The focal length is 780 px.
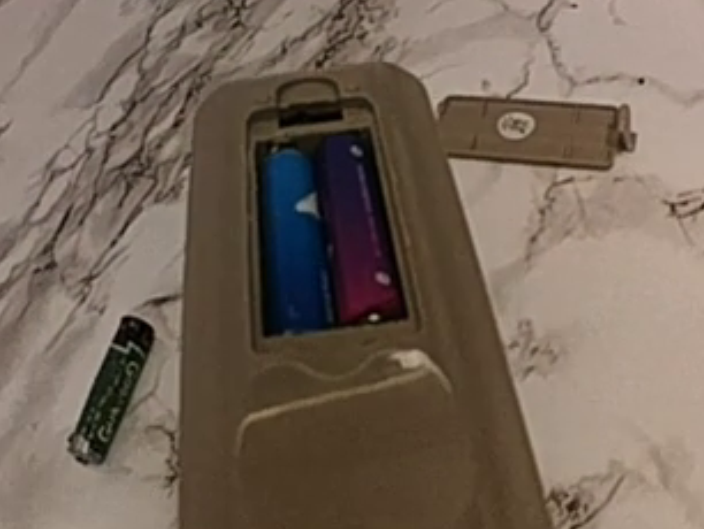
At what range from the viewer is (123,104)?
28.9cm

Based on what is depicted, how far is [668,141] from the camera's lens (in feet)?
0.690

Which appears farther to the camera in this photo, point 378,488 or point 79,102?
point 79,102

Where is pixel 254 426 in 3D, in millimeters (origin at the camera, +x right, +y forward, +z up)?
(-12, 98, -21)

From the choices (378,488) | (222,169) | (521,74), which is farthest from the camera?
(521,74)

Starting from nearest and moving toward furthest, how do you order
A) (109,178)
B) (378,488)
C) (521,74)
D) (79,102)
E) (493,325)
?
(378,488) < (493,325) < (521,74) < (109,178) < (79,102)

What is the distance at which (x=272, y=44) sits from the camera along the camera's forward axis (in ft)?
0.934

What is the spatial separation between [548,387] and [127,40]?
232 mm

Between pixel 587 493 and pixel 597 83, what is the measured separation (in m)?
0.129

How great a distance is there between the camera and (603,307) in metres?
0.187

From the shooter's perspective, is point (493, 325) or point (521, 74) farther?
point (521, 74)

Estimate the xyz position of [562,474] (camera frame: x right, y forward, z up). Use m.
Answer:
(0.047, 0.167, -0.048)

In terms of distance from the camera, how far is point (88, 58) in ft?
1.035

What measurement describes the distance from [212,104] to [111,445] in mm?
103

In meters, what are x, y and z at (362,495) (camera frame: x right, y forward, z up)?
(0.001, 0.090, -0.028)

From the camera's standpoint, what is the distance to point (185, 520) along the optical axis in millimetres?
94

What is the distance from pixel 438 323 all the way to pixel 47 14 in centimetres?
32.1

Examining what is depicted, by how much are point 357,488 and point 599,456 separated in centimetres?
9.5

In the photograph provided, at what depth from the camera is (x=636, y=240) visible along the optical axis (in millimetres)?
196

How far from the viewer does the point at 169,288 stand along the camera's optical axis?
229mm

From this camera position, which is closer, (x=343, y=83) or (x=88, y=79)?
(x=343, y=83)

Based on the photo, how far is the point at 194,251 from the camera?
12.4 centimetres

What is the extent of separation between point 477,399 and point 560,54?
17.3 cm
